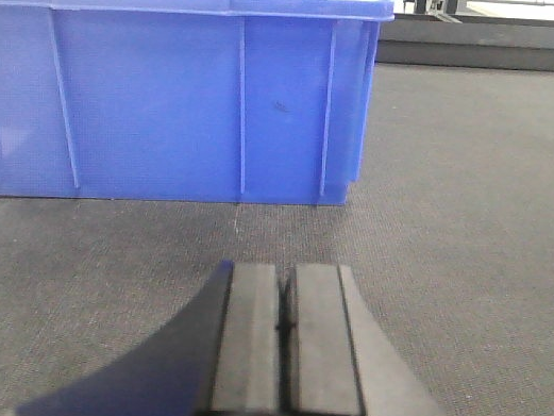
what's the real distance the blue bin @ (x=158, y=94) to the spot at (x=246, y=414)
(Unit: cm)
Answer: 36.0
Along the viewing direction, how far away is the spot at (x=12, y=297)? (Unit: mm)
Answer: 325
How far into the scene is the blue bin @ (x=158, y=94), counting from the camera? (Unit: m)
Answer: 0.400
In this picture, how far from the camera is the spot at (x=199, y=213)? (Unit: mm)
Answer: 428
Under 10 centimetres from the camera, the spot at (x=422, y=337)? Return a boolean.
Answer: False
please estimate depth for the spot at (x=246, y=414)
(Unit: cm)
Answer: 7.0
